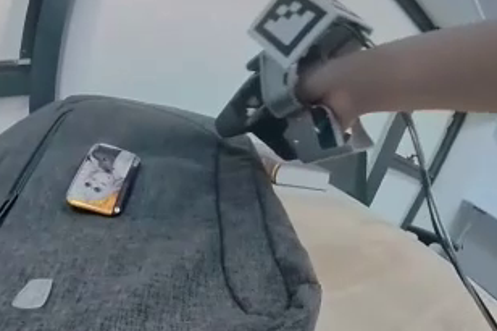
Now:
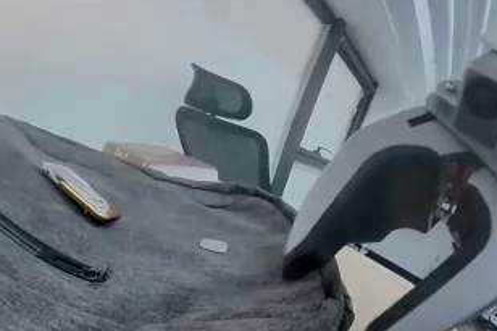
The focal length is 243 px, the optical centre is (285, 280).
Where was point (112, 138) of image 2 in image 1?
hidden
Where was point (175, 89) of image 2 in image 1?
hidden
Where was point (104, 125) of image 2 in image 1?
hidden
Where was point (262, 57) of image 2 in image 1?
hidden
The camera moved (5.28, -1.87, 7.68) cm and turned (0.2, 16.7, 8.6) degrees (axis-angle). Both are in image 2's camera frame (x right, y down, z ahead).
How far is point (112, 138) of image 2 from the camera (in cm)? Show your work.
In image 1: hidden, so can't triangulate
Depth ≈ 66.4 cm
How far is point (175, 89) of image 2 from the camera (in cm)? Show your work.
In image 1: hidden, so can't triangulate
Depth ≈ 72.9 cm
